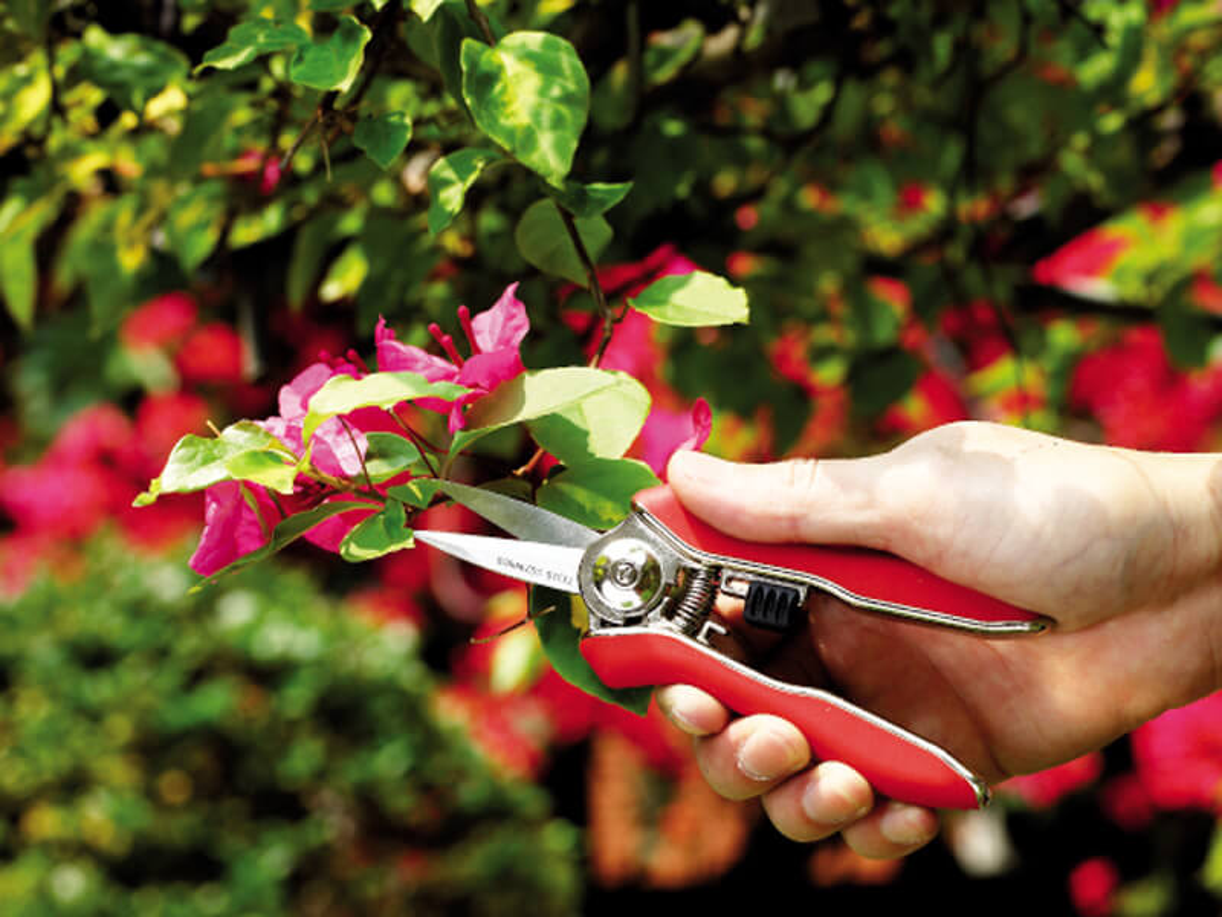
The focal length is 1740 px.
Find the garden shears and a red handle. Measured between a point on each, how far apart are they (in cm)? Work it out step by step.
Garden shears: pixel (700, 650), depth ~ 46.7 cm
Red handle: pixel (798, 706), depth ~ 47.2 cm
Gap in the image plane ~ 3.1 cm
Depth gap = 47.2 - 46.7 = 0.5 cm
Straight-line distance = sqrt(gap in the image plane**2 + depth gap**2) = sqrt(3.1**2 + 0.5**2) = 3.1 cm
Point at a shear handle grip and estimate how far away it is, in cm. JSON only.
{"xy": [848, 573], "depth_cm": 47.4}
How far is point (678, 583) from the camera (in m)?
0.475
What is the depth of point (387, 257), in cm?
55.5
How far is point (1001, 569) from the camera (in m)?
0.496
